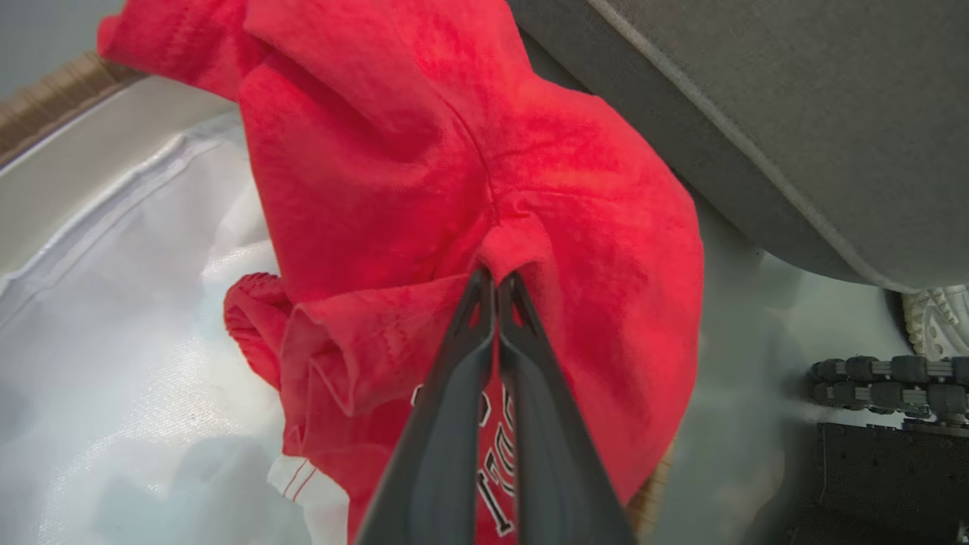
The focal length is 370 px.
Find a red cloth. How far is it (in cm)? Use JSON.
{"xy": [442, 167], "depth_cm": 11.3}
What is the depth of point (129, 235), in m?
0.135
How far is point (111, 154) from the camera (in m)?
0.115
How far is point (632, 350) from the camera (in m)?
0.116
